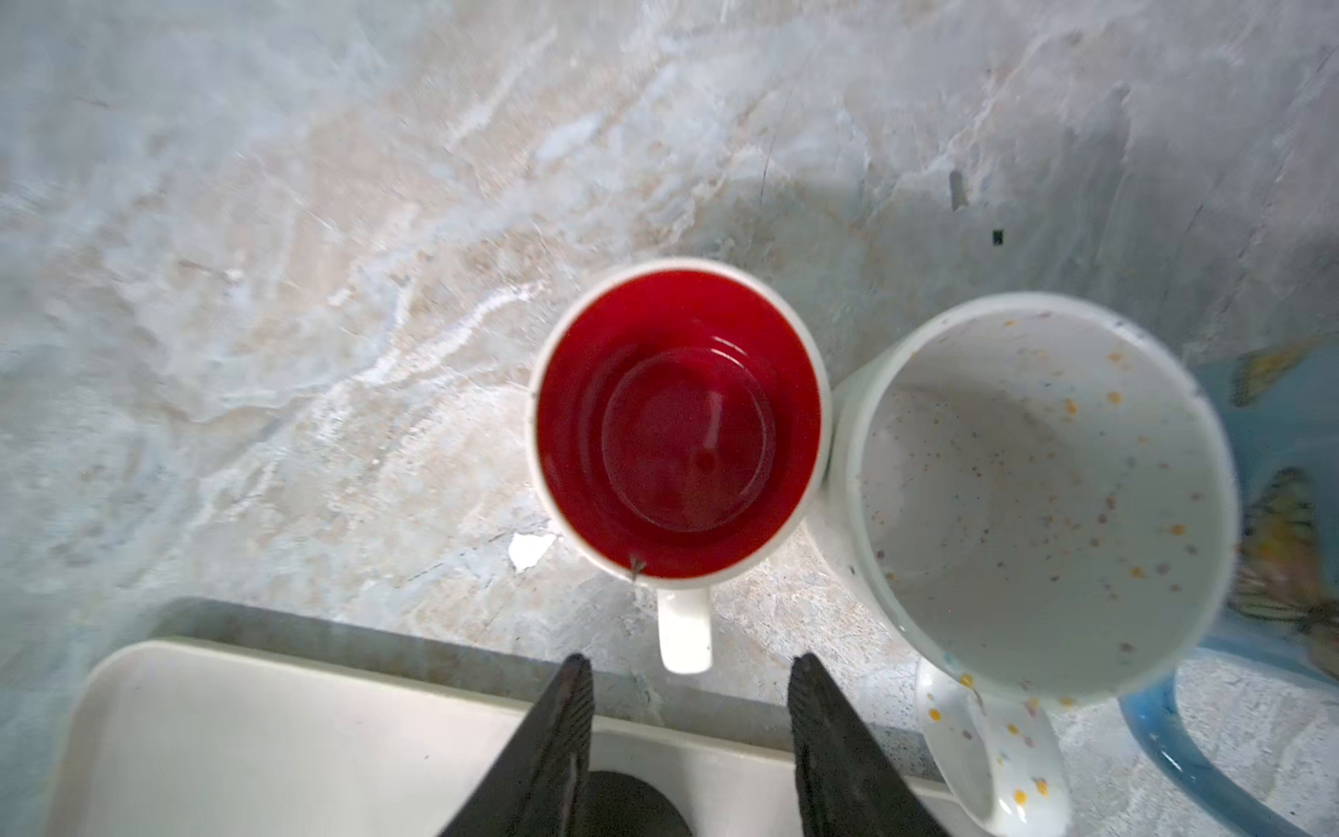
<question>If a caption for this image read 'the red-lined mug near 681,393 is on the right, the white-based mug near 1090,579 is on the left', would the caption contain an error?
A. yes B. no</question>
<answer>A</answer>
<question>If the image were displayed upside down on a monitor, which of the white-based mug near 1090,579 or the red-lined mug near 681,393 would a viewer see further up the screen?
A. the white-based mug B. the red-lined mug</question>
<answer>A</answer>
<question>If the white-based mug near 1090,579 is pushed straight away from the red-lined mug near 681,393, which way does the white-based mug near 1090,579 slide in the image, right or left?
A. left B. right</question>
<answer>B</answer>
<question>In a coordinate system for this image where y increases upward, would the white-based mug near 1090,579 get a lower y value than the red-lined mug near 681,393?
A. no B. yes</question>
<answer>B</answer>
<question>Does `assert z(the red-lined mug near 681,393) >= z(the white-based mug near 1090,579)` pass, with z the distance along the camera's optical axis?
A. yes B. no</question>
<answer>A</answer>
